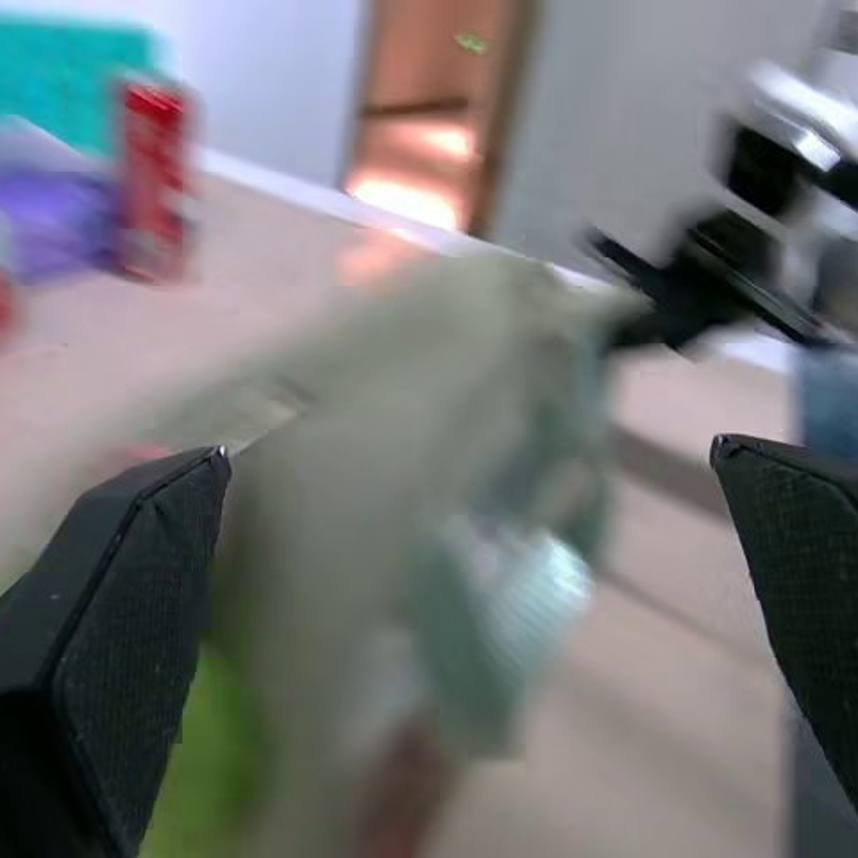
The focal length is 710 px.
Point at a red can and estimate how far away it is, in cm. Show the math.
Pixel: (154, 242)
Edge pixels: (154, 281), (157, 79)
Size in pixels = √((157 − 154)² + (281 − 79)²) = 202 px
True size ≈ 13.9 cm
Distance from the camera = focal length × true size / size in pixels = 710 × 13.9 / 202 = 48.9 cm
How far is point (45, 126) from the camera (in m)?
0.566
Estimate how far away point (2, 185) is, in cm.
46.7
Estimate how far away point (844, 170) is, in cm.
27.3
